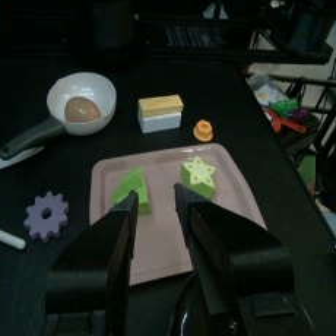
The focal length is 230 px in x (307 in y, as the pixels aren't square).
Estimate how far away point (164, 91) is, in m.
0.476
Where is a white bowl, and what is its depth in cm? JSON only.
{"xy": [98, 91], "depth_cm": 44.1}
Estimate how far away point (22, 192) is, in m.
0.322
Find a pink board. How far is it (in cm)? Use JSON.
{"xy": [227, 186], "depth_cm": 35.0}
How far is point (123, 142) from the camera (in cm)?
39.0
